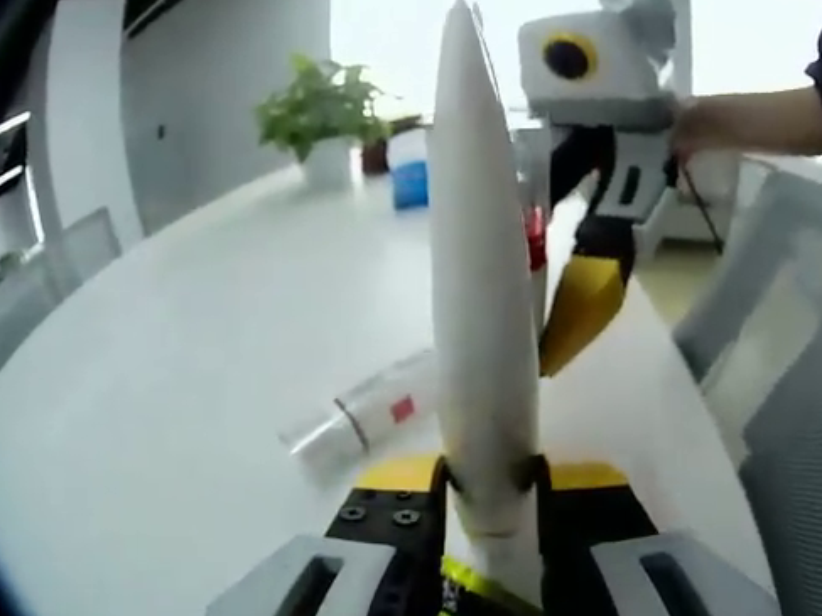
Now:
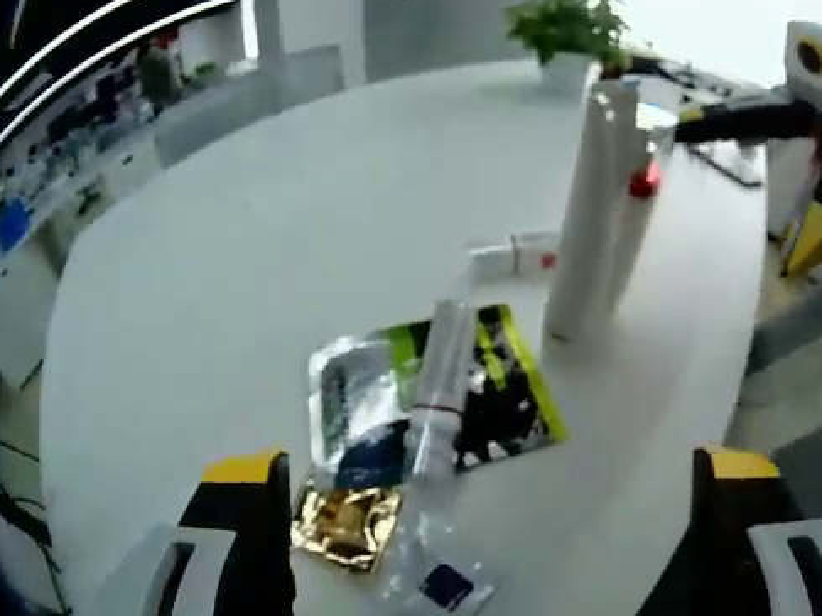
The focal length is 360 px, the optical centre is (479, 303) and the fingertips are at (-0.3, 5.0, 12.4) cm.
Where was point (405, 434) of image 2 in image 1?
out of view
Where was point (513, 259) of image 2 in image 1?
[354, 429]
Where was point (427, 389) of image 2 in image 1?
out of view
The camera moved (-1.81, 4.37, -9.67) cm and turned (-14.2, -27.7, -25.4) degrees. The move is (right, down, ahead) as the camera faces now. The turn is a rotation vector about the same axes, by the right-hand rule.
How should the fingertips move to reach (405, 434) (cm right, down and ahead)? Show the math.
Match in image 1: out of view, so can't triangulate
Depth by eye ~ 20.6 cm
Right of the camera ~ -4.5 cm
Down from the camera ~ 8.0 cm
Offset = (right, down, depth) - fingertips = (-4.5, 8.0, 20.6) - (-0.3, 5.0, 12.4) = (-4.2, 3.0, 8.2) cm
Would the fingertips close on that exact spot? no
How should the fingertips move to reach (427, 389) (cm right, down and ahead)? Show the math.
Match in image 1: out of view, so can't triangulate
Depth by eye ~ 19.9 cm
Right of the camera = (x - centre x) * depth / focal length = (427 - 479) * 19.9 / 360 = -2.9 cm
Down from the camera = (y - centre y) * depth / focal length = (389 - 303) * 19.9 / 360 = 4.8 cm
Offset = (right, down, depth) - fingertips = (-2.9, 4.8, 19.9) - (-0.3, 5.0, 12.4) = (-2.6, -0.2, 7.5) cm
Would the fingertips close on that exact spot? no
